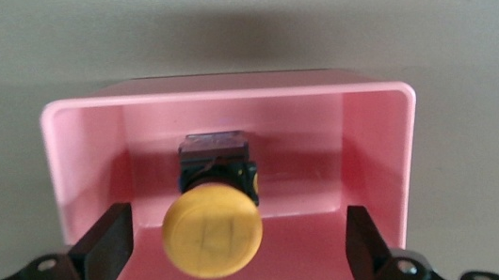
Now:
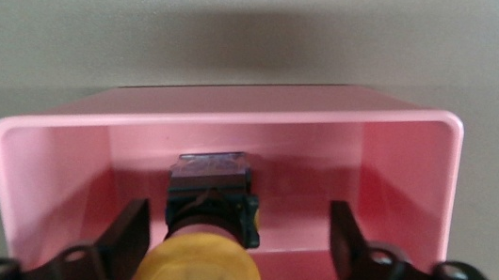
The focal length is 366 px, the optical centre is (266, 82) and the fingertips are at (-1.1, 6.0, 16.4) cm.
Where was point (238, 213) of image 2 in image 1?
[240, 178]
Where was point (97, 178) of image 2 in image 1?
[117, 157]
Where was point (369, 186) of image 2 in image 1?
[347, 153]
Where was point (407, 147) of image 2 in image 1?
[375, 115]
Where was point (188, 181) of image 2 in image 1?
[196, 154]
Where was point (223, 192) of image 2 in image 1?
[227, 160]
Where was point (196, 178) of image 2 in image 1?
[203, 152]
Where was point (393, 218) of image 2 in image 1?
[367, 178]
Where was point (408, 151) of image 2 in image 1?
[376, 119]
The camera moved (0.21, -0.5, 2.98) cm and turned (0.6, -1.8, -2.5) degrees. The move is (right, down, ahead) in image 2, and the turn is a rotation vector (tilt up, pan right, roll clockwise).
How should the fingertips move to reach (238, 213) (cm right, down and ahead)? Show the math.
In image 1: (240, 178)
Lens distortion: small
With the camera's turn undone = (240, 178) rotated by (-0.6, 1.8, 2.5) degrees = (247, 181)
Disparity in y = 181 - 213 = -32 px
Pixels from centre = 181 - 82 = 99 px
Depth = (focal length · move down - pixels from centre · move ahead) / disparity = (366 · (-0.5) - 99 · 2.98) / (-32) = (-183 - 295.02) / (-32) = -478.02 / (-32) = 14.9 cm
Right of the camera = (x - centre x) · depth / focal length = (238 - 266) · 14.9 / 366 = -1.1 cm
Down from the camera = (y - centre y) · depth / focal length = (213 - 82) · 14.9 / 366 = 5.3 cm
From the fingertips = (right, down, depth) - fingertips = (-1.1, 5.3, 14.9) - (-1.1, 6.0, 16.4) = (0.0, -0.7, -1.5) cm
Between the fingers? yes
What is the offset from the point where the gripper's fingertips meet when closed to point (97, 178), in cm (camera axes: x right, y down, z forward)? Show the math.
In image 1: (117, 157)
Lens distortion: small
With the camera's turn undone = (117, 157) rotated by (-0.6, 1.8, 2.5) degrees = (127, 154)
Disparity in x = 127 - 97 = 30 px
Pixels from centre = 127 - 266 = -139 px
Depth = (focal length · move right - pixels from centre · move ahead) / disparity = (366 · 0.21 - (-139) · 2.98) / 30 = (76.86 - (-414.22)) / 30 = 491.08 / 30 = 16.4 cm
Right of the camera = (x - centre x) · depth / focal length = (97 - 266) · 16.4 / 366 = -7.6 cm
Down from the camera = (y - centre y) · depth / focal length = (178 - 82) · 16.4 / 366 = 4.3 cm
From the fingertips = (right, down, depth) - fingertips = (-7.6, 4.3, 16.4) - (-1.1, 6.0, 16.4) = (-6.5, -1.7, 0.0) cm
Between the fingers? no
